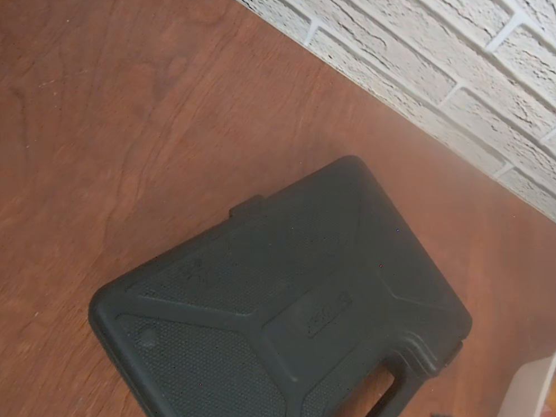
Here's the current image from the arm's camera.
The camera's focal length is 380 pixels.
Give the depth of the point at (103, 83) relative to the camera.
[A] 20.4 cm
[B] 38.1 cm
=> [B] 38.1 cm
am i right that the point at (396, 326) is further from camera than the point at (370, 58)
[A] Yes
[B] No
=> [B] No
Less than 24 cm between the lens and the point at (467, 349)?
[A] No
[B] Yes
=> [A] No
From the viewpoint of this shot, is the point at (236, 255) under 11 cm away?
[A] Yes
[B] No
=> [B] No
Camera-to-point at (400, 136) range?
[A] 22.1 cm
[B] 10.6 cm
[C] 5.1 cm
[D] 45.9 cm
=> [D] 45.9 cm
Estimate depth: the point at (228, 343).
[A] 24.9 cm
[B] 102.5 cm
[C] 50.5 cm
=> [A] 24.9 cm
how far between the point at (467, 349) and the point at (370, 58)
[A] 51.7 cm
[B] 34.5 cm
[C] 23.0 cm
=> [B] 34.5 cm
